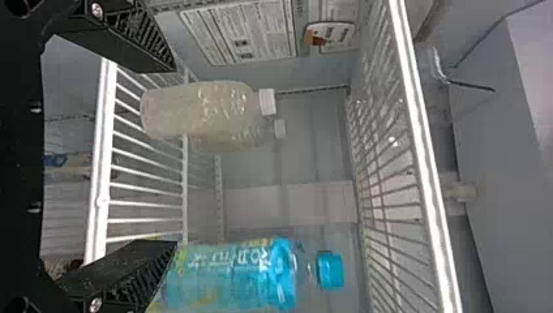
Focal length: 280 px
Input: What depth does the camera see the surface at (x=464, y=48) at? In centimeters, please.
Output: 47.3cm
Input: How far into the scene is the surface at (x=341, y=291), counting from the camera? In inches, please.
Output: 20.7in
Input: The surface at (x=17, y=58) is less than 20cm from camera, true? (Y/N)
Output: Y
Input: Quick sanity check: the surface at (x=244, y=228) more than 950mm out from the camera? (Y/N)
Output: N
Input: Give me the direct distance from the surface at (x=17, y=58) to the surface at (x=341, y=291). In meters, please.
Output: 0.559m
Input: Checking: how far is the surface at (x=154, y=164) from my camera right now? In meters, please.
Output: 0.352m
